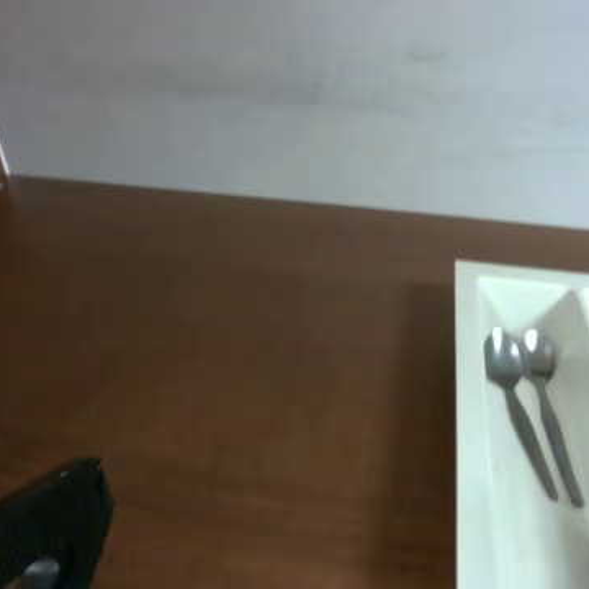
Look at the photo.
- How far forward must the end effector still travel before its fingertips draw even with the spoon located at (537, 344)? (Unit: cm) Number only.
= 27.4
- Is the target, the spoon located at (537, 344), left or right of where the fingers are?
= right
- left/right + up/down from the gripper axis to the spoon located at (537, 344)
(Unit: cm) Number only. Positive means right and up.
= (13.2, -13.8)
